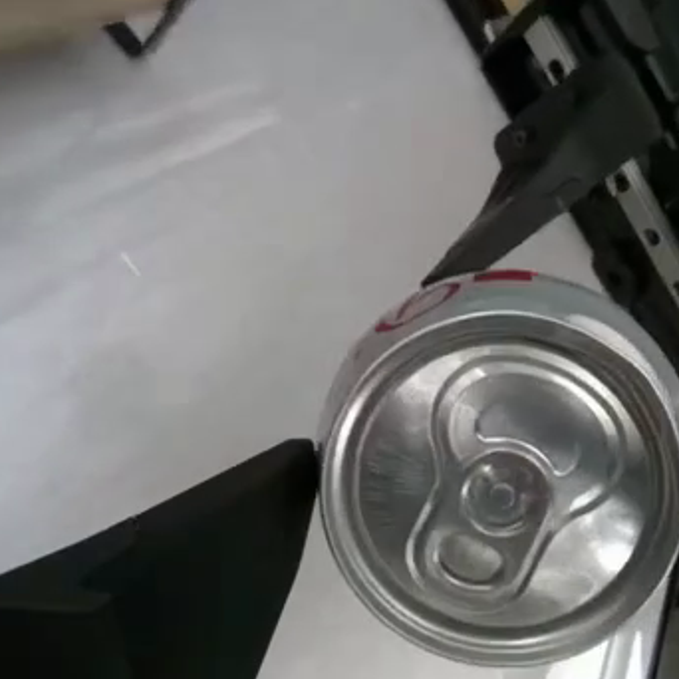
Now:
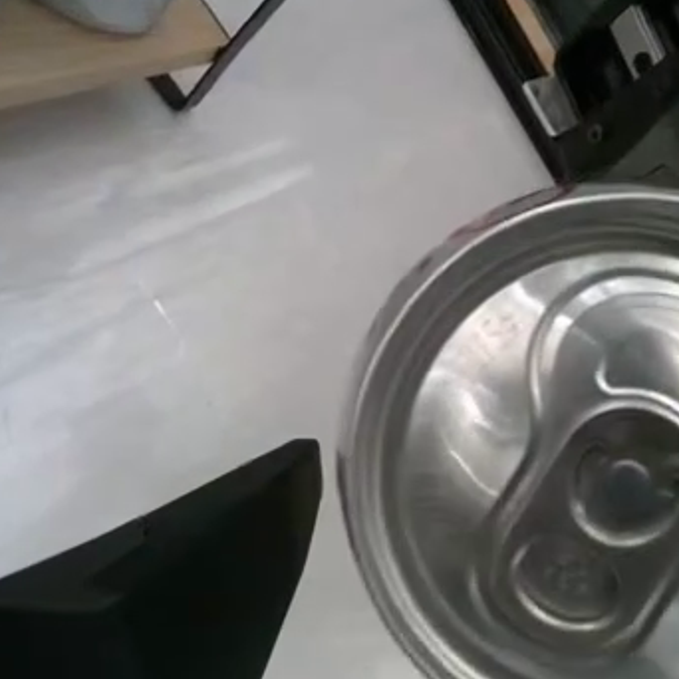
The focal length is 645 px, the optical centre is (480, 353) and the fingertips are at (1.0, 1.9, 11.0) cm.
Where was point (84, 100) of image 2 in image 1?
[40, 48]
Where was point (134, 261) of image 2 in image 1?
[101, 207]
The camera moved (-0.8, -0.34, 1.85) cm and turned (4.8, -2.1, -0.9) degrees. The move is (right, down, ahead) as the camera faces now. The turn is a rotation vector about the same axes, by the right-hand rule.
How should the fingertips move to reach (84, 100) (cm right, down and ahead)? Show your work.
In image 1: (40, 48)
Lens distortion: small, but the parallax is too slight for a reliable depth
Depth by eye ≈ 26.0 cm
Right of the camera ≈ -16.2 cm
Down from the camera ≈ -10.3 cm
From the fingertips = (right, down, depth) − fingertips = (-16.2, -10.3, 26.0) − (1.0, 1.9, 11.0) = (-17.2, -12.2, 15.0) cm
Is that point where the fingertips would close? no
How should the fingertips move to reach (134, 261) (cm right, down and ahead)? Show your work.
In image 1: (101, 207)
Lens distortion: small
Corrected for the turn = (101, 207) rotated by (-4.8, 2.1, 0.9) degrees = (139, 260)
Parallax in x = 139 − 134 = 5 px, too small to triangulate
Depth by eye ≈ 25.4 cm
Right of the camera ≈ -13.8 cm
Down from the camera ≈ -3.7 cm
From the fingertips = (right, down, depth) − fingertips = (-13.8, -3.7, 25.4) − (1.0, 1.9, 11.0) = (-14.8, -5.6, 14.4) cm
Is that point where the fingertips would close? no
